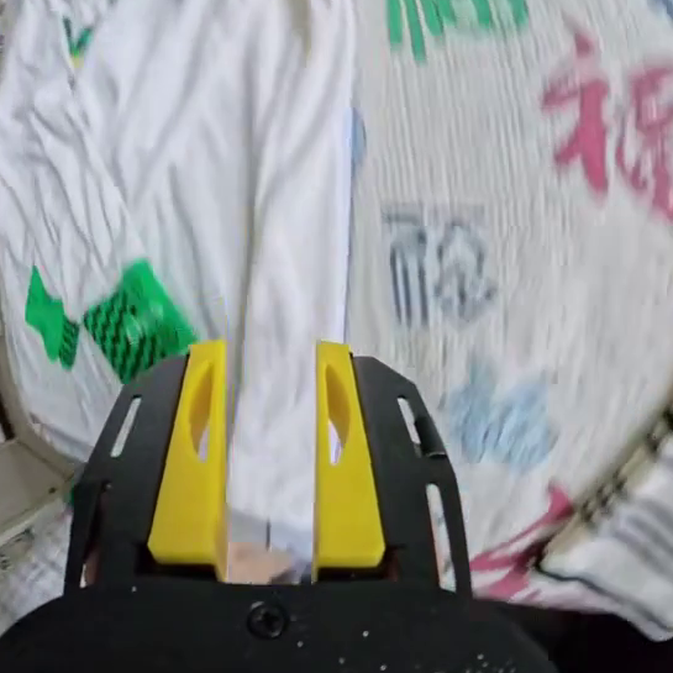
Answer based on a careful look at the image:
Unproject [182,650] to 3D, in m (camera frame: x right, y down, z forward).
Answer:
(-0.020, 0.046, 0.035)

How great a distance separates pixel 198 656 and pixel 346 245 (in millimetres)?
215

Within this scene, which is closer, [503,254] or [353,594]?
[353,594]

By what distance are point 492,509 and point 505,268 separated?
0.598 feet

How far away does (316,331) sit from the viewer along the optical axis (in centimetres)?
23.5

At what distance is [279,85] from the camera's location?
0.671ft

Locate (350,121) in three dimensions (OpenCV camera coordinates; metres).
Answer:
(0.013, -0.135, 0.198)

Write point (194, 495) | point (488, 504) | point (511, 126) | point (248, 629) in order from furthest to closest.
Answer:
1. point (488, 504)
2. point (511, 126)
3. point (194, 495)
4. point (248, 629)

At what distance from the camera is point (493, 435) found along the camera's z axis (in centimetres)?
23.0

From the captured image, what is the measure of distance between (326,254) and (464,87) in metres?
0.139

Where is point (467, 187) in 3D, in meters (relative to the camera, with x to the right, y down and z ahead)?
(0.080, -0.088, 0.193)

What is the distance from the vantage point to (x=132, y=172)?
0.243m

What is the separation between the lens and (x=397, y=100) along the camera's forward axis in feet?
0.618

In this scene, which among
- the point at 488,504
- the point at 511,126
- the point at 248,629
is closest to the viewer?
the point at 248,629

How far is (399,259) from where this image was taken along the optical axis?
0.216m

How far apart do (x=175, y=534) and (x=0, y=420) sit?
281.5 centimetres

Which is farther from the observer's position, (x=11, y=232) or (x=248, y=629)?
(x=11, y=232)

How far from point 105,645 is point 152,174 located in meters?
0.297

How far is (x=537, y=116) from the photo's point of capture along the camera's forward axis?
167 mm

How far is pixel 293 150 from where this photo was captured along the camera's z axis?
0.208 metres

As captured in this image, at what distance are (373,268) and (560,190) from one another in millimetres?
127

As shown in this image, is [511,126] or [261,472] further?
[261,472]

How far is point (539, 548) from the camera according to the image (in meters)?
0.247
